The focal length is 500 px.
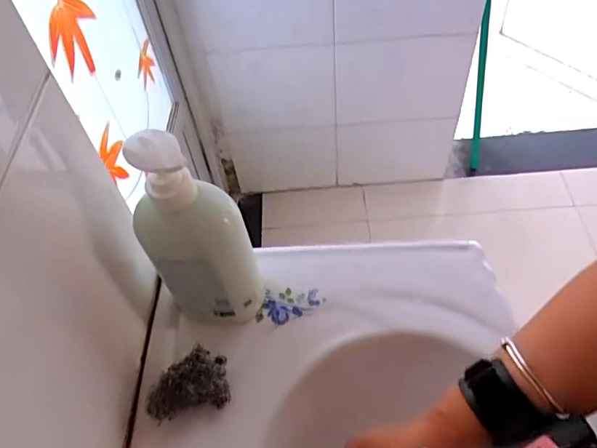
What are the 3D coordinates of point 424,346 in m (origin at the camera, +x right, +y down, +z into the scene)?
(0.122, 0.119, 0.487)

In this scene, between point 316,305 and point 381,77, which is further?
point 381,77

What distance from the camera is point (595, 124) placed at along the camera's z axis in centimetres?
163.6

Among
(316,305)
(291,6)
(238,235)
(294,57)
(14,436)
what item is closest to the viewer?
(14,436)

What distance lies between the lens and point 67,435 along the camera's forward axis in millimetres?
374

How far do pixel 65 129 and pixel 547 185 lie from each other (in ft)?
4.629

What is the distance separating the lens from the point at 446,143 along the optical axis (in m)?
1.440

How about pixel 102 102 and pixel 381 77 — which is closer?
pixel 102 102

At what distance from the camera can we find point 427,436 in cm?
36.8

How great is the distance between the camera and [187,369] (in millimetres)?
432

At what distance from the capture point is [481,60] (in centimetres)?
136.5

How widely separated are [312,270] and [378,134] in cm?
94.9

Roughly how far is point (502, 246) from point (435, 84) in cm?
53.3

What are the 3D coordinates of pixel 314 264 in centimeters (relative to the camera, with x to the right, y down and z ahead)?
(1.7, 4.2, 52.9)

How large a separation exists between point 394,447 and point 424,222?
1.126m

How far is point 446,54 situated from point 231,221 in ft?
3.121

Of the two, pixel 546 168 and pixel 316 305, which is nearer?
pixel 316 305

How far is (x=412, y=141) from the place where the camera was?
142.8cm

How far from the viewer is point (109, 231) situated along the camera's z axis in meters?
0.424

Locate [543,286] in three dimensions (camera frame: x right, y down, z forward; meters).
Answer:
(0.732, 0.186, 1.504)

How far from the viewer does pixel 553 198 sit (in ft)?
4.712

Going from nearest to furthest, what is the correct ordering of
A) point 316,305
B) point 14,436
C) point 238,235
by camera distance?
point 14,436, point 238,235, point 316,305

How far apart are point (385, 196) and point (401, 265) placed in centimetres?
99.0
